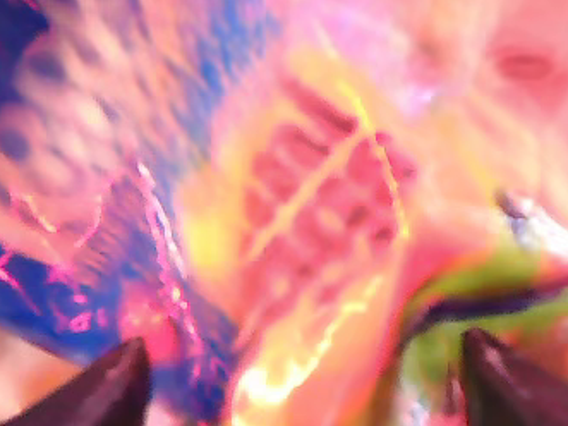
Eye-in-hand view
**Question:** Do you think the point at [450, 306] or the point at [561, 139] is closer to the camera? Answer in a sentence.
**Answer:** Looking at the point at [450, 306] and the point at [561, 139], the camera sits closer to the point at [450, 306].

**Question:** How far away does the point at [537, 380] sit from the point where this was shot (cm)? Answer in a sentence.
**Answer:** Seen from the camera, the point at [537, 380] lies at a depth of 11.0 centimeters.

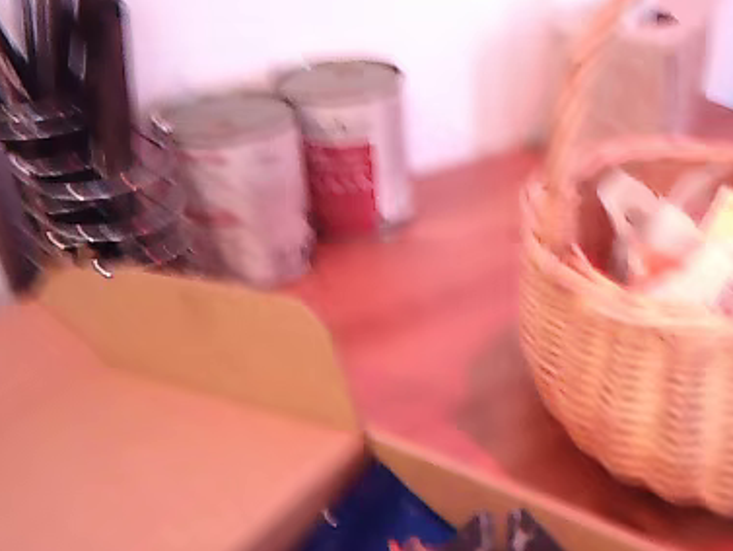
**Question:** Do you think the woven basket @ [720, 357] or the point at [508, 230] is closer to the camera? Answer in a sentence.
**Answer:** Looking at the woven basket @ [720, 357] and the point at [508, 230], the camera sits closer to the woven basket @ [720, 357].

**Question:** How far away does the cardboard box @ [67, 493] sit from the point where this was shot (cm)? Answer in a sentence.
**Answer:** Seen from the camera, the cardboard box @ [67, 493] lies at a depth of 40.7 centimeters.

